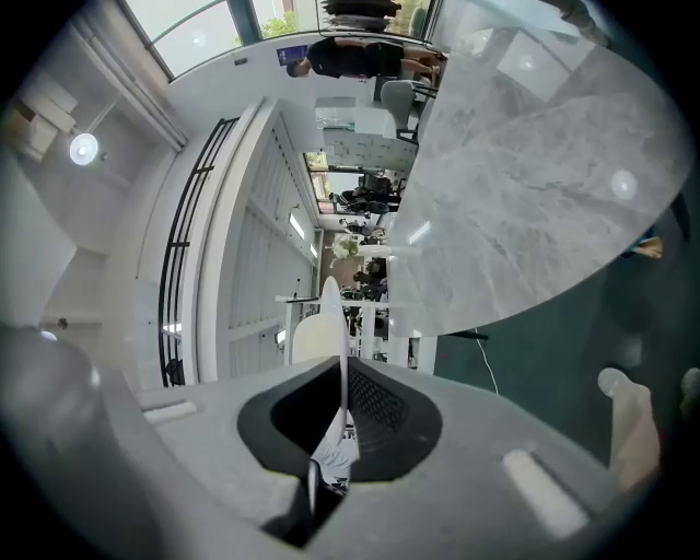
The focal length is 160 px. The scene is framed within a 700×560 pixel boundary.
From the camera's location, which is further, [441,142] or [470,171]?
[441,142]

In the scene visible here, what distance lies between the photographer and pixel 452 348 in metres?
1.284

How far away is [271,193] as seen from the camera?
2979mm

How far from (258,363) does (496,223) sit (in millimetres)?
3741

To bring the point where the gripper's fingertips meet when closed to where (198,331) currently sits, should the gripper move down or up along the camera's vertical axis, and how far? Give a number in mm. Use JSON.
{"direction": "down", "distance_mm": 550}

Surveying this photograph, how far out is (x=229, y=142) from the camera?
1.604 m

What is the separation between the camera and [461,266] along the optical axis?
0.350 metres

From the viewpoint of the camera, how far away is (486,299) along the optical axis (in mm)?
264

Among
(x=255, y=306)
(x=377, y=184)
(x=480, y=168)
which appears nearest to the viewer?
(x=480, y=168)

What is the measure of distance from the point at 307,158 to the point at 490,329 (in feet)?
15.948

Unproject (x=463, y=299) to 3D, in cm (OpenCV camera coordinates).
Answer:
(27.0, 4.8, 33.7)

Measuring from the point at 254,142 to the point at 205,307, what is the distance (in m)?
2.230

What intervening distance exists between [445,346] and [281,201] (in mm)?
4041

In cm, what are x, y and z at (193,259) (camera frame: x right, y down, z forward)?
(-170.2, -20.8, 143.0)

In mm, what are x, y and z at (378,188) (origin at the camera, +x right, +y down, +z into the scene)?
(765, -2156, 3633)

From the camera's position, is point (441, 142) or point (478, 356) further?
point (478, 356)

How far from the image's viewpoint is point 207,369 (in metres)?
1.403

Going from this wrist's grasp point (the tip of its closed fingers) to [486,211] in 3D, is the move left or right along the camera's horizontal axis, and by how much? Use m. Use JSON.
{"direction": "right", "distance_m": 0.285}

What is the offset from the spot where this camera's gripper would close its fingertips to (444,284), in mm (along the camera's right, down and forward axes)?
(280, -35, 317)

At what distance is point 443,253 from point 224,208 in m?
2.213

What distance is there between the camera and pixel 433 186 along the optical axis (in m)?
0.470

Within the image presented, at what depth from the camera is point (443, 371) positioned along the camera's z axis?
1.349 m

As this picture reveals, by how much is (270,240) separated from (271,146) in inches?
75.84

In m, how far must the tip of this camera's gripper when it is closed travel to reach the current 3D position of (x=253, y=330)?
2.993

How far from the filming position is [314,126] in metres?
2.511

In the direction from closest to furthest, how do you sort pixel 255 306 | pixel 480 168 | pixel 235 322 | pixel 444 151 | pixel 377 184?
pixel 480 168 → pixel 444 151 → pixel 235 322 → pixel 255 306 → pixel 377 184

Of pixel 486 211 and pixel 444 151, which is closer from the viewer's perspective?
pixel 486 211
